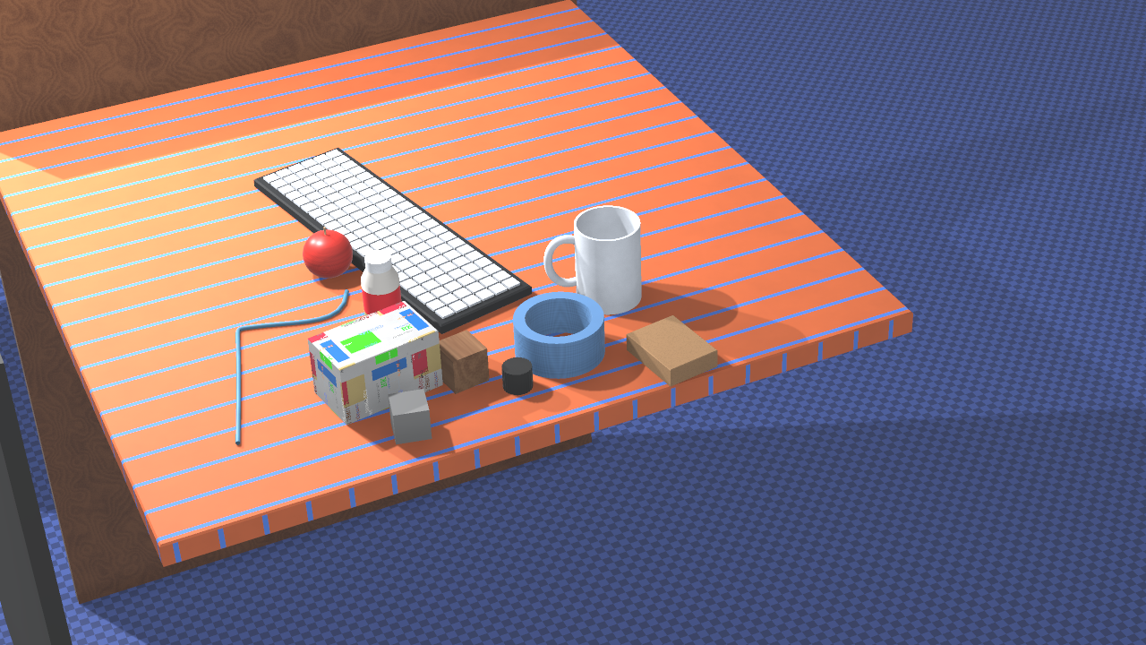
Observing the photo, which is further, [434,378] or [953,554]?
[953,554]

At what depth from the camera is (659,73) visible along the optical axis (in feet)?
15.209

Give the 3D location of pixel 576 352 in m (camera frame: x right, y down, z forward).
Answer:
(0.003, 0.033, 2.198)

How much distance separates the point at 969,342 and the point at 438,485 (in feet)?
3.456

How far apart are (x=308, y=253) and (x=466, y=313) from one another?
21.6cm

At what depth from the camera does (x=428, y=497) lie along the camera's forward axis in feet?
11.137

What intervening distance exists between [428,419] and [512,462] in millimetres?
1340

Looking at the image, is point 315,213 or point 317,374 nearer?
point 317,374

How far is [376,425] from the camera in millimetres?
2154

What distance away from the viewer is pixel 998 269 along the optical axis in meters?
3.916

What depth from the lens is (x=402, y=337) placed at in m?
2.160

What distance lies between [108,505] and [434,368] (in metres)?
1.126

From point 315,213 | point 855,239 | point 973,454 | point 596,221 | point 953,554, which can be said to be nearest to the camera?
point 596,221

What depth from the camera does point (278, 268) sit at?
2.419 m

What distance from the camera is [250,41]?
281.6cm

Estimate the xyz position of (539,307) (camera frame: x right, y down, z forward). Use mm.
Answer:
(-38, -17, 2259)

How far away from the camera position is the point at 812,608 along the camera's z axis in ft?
10.298
